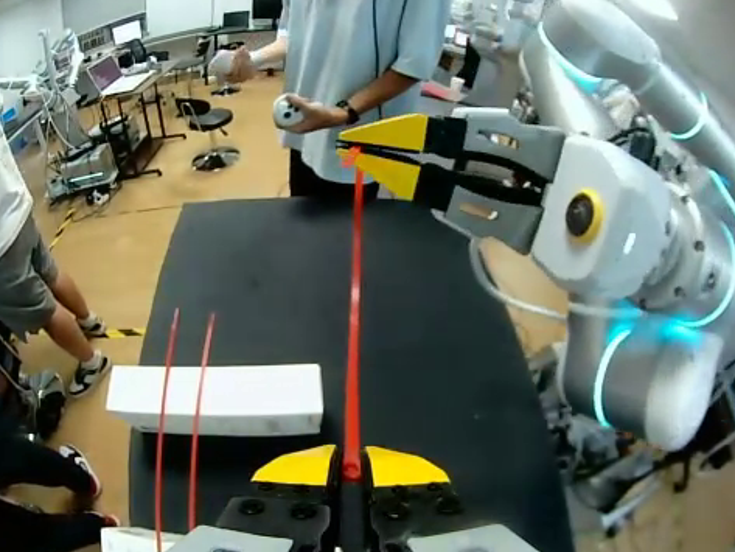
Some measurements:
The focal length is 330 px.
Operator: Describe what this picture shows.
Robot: A robot workspace in a cluttered lab has a black table, a white box and red strips on it, a second robot arm at the right, and people standing nearby.
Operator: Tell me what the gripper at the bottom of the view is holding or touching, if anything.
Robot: It is holding one end of a long, thin red strip.
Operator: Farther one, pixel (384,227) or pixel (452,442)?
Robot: pixel (384,227)
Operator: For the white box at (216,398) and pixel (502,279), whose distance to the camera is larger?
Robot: pixel (502,279)
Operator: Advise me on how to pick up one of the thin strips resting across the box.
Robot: Pinch it gently with the jaws and lift it slowly so it doesn't bend or slide off the box.
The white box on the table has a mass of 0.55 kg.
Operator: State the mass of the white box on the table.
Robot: 0.55 kg
